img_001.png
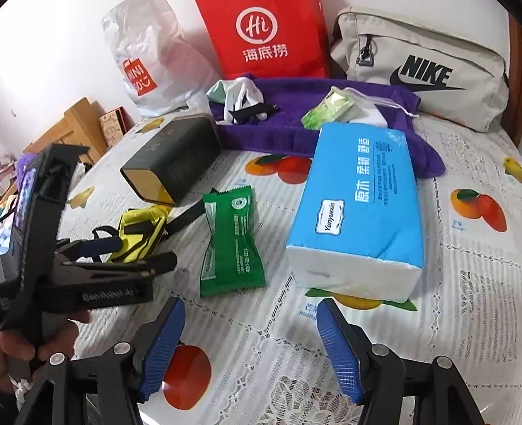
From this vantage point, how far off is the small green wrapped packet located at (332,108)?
267 mm

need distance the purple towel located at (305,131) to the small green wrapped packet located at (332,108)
53 mm

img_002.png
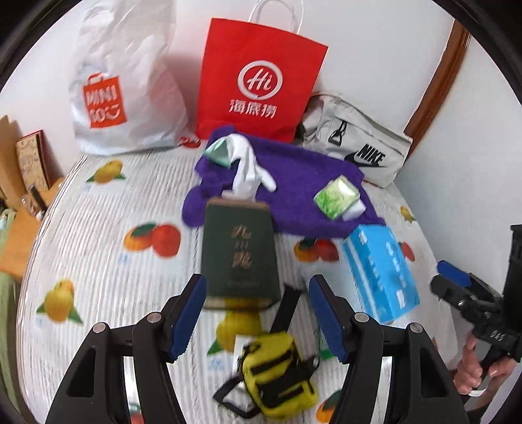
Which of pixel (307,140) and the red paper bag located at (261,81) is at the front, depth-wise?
the red paper bag located at (261,81)

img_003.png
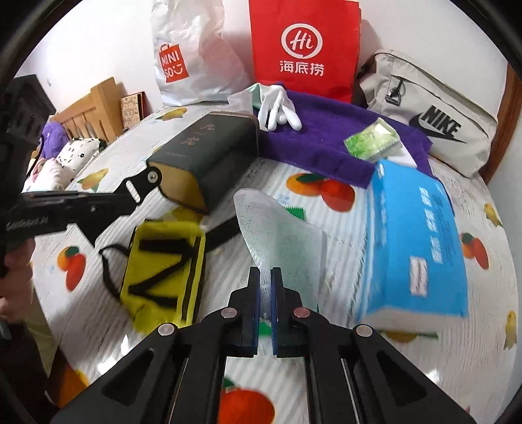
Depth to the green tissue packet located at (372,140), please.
218 mm

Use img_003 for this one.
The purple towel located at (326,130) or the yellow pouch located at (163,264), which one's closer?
the yellow pouch

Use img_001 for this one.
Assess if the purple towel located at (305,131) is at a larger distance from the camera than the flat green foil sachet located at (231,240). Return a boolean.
true

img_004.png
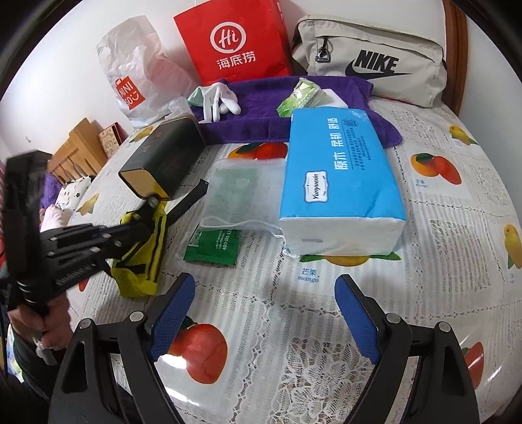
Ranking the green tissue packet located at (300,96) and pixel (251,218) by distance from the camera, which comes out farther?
the green tissue packet located at (300,96)

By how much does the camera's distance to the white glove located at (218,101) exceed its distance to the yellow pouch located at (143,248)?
139 mm

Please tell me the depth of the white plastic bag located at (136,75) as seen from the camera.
307 mm

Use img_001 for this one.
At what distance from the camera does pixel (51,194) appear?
99 mm

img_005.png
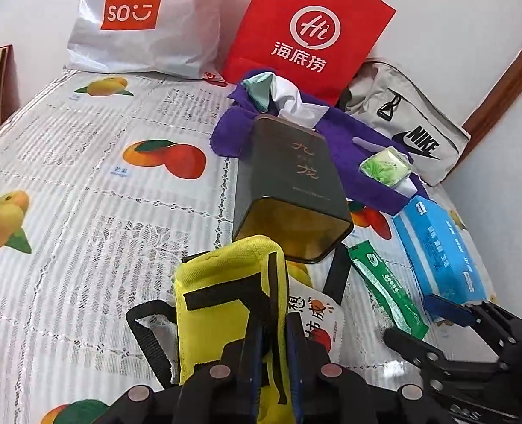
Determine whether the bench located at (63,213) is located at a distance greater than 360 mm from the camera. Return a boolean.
false

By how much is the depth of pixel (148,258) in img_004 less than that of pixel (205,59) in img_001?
287 mm

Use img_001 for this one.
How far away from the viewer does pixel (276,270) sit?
190 mm

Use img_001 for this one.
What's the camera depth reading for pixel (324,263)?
140 mm

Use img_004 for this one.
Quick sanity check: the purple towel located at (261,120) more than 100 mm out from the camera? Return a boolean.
true

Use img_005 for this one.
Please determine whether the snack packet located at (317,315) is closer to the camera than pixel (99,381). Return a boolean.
false

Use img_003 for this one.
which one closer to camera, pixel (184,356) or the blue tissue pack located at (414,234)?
pixel (184,356)

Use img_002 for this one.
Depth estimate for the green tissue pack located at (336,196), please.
328 mm

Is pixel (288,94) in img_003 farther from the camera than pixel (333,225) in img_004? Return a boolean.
true

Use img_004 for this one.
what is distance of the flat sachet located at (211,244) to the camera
182 mm

